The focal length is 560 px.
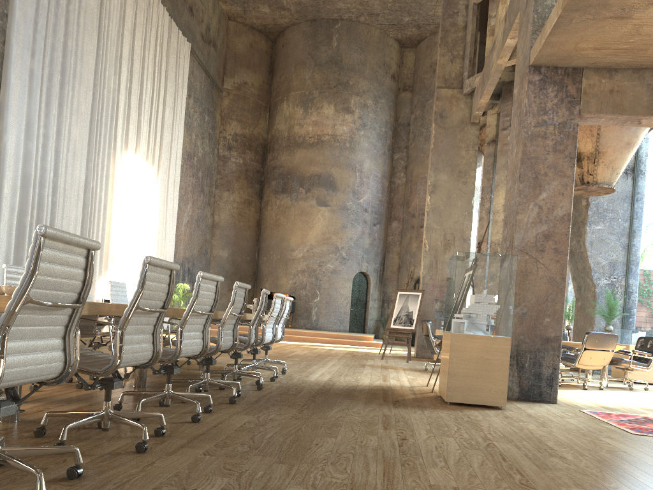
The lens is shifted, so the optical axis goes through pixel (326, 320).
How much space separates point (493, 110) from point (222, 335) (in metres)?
12.1

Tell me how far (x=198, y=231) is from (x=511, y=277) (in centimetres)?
4095

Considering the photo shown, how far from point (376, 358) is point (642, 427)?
24.3 ft

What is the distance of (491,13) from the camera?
12583 millimetres

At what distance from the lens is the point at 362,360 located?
1108 centimetres

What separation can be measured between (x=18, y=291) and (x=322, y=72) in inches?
800

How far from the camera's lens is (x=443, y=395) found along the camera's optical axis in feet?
19.2

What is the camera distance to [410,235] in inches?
831

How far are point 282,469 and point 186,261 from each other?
16.4 m

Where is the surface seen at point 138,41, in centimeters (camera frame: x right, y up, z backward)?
(-455, 675, -1357)

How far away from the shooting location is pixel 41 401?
4.13 metres

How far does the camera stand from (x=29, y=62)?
9.76 m

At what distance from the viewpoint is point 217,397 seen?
16.4ft

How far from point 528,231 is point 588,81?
1822mm

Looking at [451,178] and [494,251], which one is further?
[451,178]

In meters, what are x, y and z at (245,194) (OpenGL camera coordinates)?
(-3.11, 4.82, -21.47)

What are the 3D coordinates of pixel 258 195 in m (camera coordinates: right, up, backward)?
(-2.67, 4.93, -22.05)

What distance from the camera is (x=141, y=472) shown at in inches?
101

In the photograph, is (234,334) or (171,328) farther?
(171,328)

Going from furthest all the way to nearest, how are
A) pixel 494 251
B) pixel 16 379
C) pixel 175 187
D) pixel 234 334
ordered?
pixel 175 187
pixel 494 251
pixel 234 334
pixel 16 379

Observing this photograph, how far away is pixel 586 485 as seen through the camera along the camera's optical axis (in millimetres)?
2936

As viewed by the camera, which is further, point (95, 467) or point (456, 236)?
point (456, 236)

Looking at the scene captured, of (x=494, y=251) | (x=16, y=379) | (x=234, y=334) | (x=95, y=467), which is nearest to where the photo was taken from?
(x=16, y=379)
